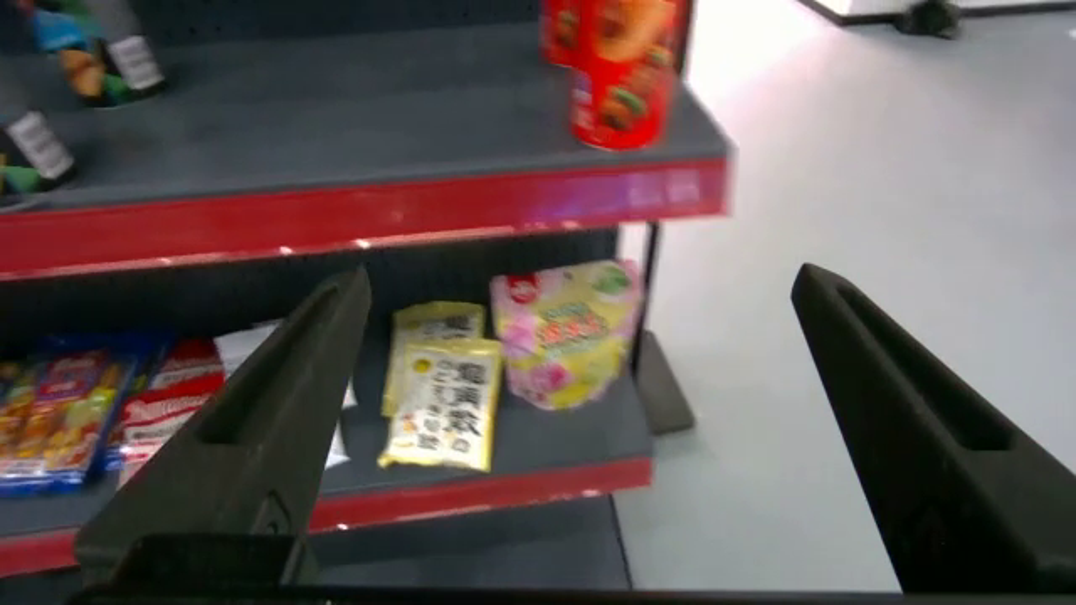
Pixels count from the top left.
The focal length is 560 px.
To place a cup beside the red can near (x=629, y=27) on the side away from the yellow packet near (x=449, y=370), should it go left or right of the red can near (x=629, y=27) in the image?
right

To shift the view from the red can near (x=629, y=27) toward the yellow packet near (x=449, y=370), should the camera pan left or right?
left

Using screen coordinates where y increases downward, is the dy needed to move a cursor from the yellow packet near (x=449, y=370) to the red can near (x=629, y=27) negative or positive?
negative

